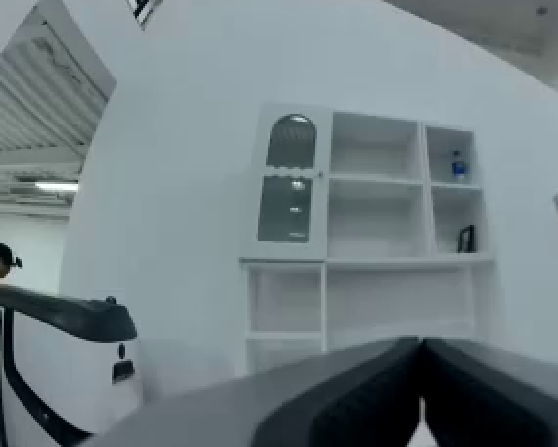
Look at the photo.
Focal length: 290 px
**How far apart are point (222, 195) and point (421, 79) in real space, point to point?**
I get 1.36 metres.

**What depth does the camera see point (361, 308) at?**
Its depth is about 1.27 metres.

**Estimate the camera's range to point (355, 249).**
Somewhere near 1.31 metres.

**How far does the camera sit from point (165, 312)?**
Roughly 1.47 metres.

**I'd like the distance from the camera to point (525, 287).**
1.14 metres, roughly.

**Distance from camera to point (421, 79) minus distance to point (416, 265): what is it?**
Point (421, 79) is farther by 0.44 metres.

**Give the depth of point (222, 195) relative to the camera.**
About 1.56 metres.

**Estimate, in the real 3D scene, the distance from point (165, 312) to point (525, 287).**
Approximately 1.78 metres.

